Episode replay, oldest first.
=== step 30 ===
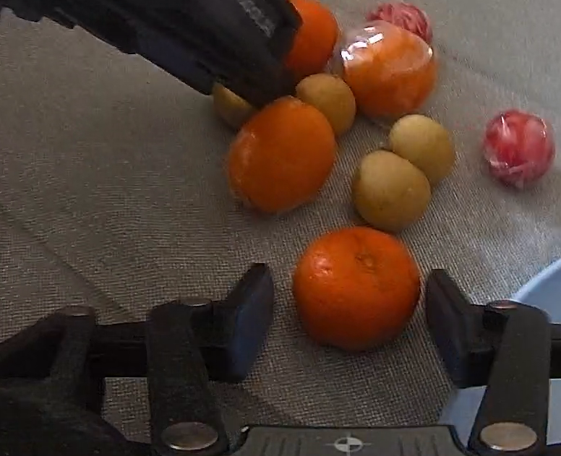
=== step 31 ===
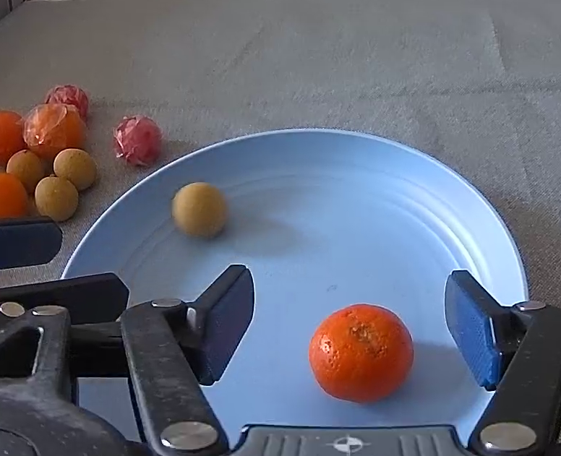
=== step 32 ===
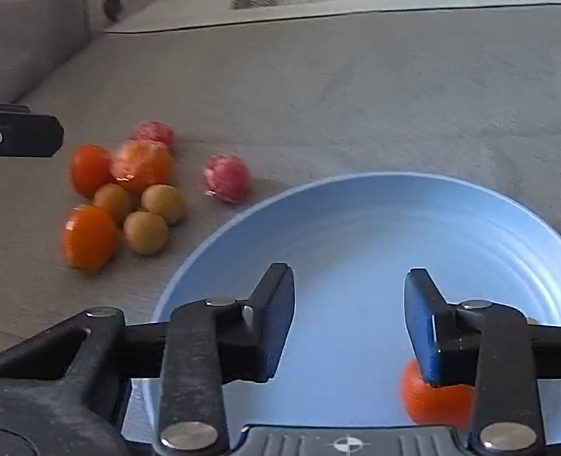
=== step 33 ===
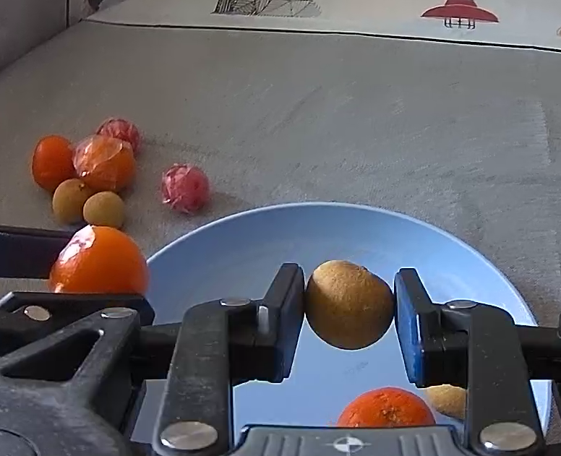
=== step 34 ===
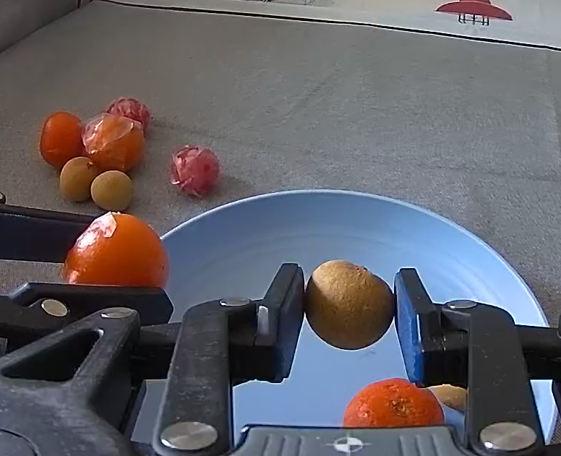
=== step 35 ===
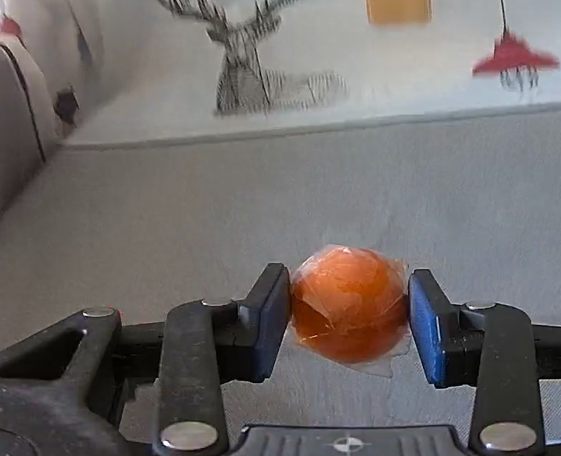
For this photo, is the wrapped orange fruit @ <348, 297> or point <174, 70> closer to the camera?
The wrapped orange fruit @ <348, 297>.

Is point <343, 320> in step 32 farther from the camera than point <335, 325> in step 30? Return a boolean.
True

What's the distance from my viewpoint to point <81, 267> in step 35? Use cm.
37.9 cm.

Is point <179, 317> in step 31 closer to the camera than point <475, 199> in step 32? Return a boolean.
True

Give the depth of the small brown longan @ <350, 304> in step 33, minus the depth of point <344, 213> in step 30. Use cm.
-6.3 cm.

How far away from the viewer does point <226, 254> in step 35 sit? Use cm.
35.8 cm.

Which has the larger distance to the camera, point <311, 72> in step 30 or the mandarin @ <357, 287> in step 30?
Point <311, 72> in step 30.

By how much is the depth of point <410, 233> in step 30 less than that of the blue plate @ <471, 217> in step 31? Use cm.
3.3 cm.

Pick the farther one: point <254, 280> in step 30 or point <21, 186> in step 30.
Point <21, 186> in step 30.

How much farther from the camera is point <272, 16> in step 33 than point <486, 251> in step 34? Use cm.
29.8 cm.

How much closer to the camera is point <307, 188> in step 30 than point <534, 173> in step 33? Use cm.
14.2 cm.

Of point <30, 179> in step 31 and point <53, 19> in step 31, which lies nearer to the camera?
Point <30, 179> in step 31.

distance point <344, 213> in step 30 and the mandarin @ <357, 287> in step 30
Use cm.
6.6 cm.

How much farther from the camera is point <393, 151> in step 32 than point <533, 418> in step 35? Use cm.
28.4 cm.

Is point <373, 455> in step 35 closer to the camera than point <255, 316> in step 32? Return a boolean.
True

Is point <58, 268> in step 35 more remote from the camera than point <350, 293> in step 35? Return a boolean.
True

